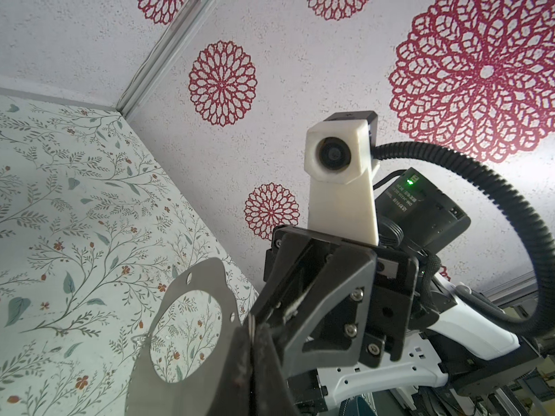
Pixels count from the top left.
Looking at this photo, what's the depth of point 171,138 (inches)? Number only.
27.9
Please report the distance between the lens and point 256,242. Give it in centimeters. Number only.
74.5
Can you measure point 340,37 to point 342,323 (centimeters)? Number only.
63.9
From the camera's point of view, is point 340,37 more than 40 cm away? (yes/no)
yes
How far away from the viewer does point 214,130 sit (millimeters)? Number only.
684
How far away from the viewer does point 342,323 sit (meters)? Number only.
0.150
